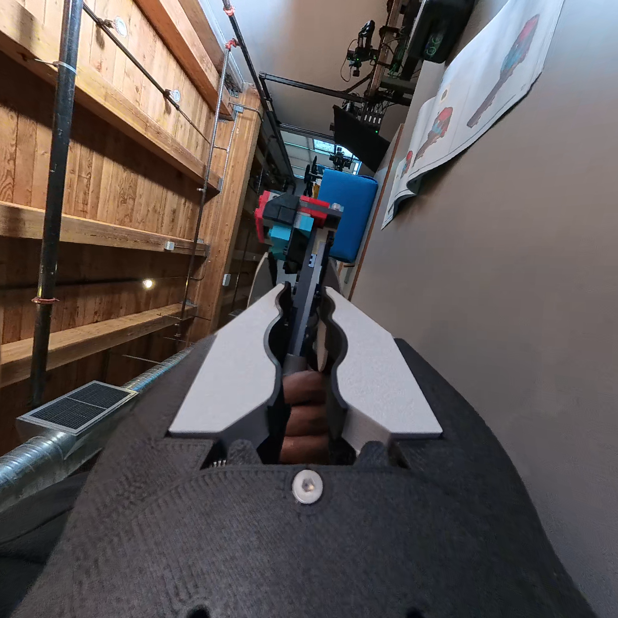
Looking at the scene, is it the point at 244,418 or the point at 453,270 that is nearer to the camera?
the point at 244,418

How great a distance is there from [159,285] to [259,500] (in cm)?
486.1

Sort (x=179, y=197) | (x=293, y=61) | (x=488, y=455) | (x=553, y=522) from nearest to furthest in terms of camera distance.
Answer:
(x=488, y=455), (x=553, y=522), (x=293, y=61), (x=179, y=197)

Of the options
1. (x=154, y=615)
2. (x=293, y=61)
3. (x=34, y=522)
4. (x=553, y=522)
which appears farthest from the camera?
(x=293, y=61)

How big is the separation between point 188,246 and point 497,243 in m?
4.666

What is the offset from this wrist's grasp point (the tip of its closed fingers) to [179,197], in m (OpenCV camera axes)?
(-2.054, -1.755, 3.950)

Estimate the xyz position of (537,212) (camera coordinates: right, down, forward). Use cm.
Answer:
(11.1, -4.7, 12.6)

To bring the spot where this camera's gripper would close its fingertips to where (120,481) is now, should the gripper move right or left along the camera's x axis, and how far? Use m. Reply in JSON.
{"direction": "left", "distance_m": 0.038}

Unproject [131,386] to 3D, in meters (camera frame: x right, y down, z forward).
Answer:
(-1.950, 0.855, 2.853)

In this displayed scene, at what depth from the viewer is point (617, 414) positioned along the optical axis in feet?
0.243

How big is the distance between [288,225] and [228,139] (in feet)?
18.045

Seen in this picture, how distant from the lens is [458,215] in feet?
0.681

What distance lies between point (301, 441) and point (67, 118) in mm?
2719

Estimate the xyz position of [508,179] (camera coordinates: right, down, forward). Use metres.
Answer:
(0.120, -0.078, 0.156)

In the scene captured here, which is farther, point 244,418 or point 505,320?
point 505,320

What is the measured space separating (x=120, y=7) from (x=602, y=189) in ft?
13.650

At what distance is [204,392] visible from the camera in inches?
2.87

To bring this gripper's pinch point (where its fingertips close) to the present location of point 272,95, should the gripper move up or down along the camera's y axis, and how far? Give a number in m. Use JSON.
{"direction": "up", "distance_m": 3.605}

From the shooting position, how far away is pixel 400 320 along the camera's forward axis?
27.2cm

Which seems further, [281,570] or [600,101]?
[600,101]

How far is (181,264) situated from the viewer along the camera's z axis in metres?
4.634

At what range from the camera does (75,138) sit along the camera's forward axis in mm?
2408

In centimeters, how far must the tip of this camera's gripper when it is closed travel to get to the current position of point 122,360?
462.0

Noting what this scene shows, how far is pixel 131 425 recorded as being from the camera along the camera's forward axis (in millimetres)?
64

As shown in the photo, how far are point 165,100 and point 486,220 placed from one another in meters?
4.565

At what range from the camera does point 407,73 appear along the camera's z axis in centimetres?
261.5

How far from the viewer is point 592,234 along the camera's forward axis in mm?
96
